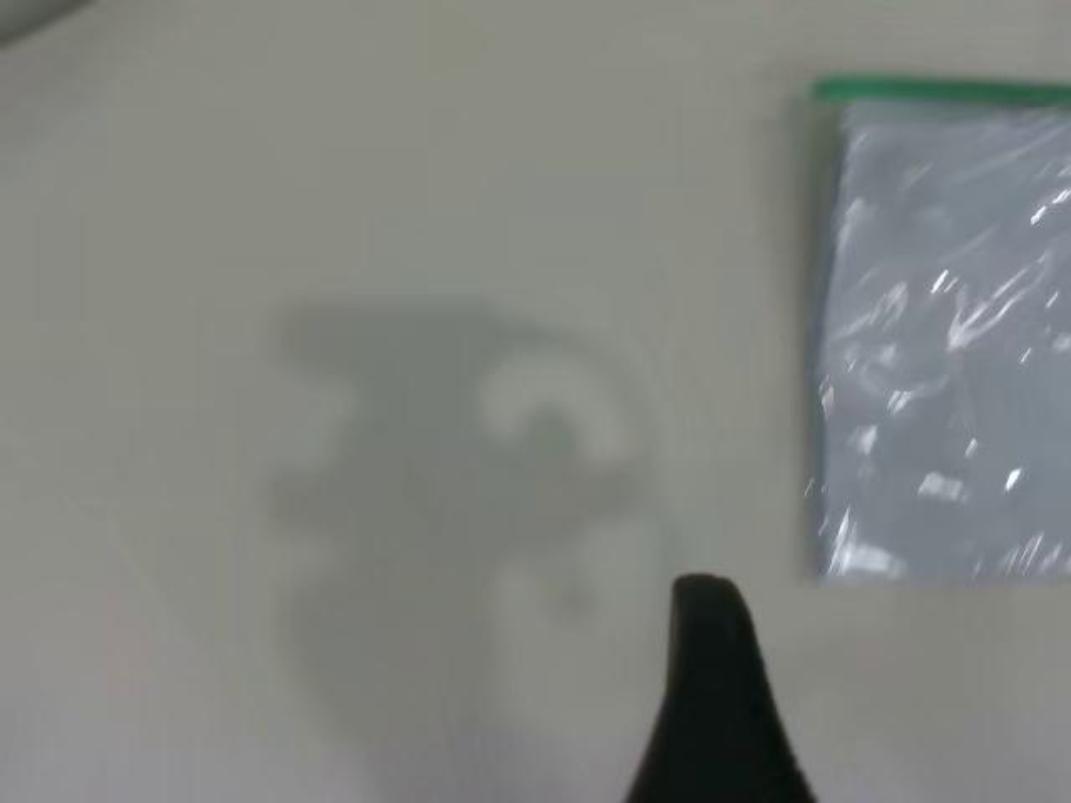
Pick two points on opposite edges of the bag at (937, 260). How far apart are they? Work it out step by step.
True size ≈ 24.0 cm
Edge pixels: (937, 79), (937, 583)
Apparent size = 583 - 79 = 504 px
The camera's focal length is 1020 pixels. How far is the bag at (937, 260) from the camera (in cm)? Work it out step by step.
Distance = focal length · true size / apparent size = 1020 · 24.0 / 504 = 48.6 cm
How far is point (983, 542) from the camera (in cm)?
49.7
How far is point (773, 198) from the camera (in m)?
0.483
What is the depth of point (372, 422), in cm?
46.7
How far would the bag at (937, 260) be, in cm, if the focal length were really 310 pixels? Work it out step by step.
Distance = focal length · true size / apparent size = 310 · 24.0 / 504 = 14.8 cm
